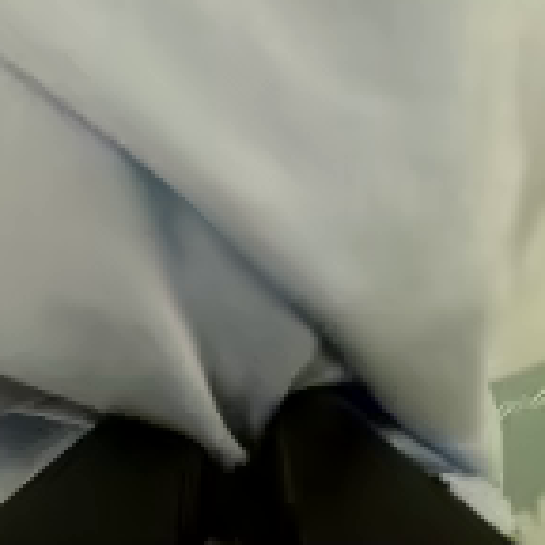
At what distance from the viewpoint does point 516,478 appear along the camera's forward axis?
0.531 meters

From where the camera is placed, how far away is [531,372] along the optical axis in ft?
1.787

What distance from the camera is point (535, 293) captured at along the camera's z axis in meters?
0.553

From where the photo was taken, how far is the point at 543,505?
536 millimetres
